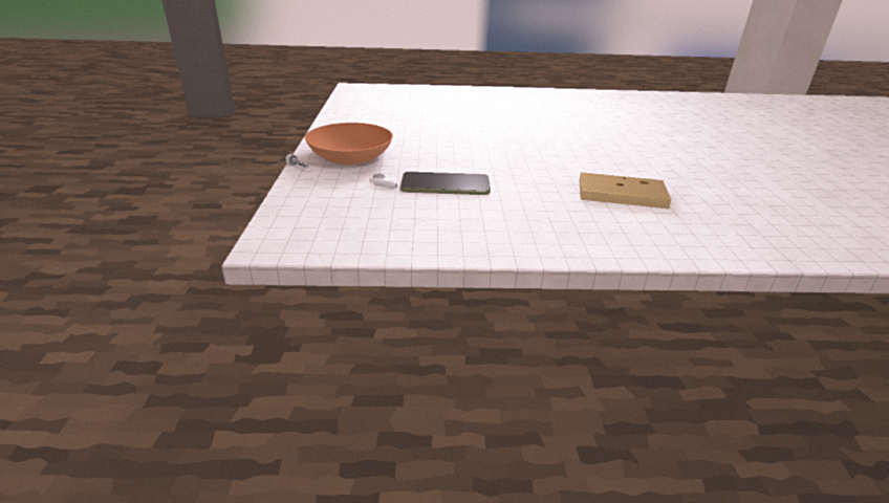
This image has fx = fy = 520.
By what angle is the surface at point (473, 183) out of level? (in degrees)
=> roughly 0°
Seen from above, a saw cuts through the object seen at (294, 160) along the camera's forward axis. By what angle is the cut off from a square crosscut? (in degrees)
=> roughly 38°
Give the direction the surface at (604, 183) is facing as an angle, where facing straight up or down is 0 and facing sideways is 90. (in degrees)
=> roughly 0°
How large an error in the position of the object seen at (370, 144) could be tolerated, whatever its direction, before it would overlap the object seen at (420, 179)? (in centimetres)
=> roughly 5.9 centimetres
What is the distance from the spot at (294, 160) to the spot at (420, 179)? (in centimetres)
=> roughly 22.4 centimetres
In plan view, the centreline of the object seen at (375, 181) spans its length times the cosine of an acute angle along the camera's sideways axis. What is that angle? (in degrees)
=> roughly 22°
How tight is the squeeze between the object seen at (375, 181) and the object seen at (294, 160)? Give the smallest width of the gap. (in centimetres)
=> roughly 11.5 centimetres
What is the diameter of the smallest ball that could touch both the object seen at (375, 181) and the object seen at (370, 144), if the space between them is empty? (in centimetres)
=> roughly 5.2 centimetres
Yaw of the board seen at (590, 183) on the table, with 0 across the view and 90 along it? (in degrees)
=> roughly 11°
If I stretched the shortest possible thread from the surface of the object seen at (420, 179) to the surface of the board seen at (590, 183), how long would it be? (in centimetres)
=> roughly 13.9 centimetres
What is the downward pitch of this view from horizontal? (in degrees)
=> roughly 32°
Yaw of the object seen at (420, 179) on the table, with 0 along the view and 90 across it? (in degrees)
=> roughly 90°
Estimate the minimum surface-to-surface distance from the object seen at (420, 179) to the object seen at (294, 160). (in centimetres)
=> roughly 15.8 centimetres
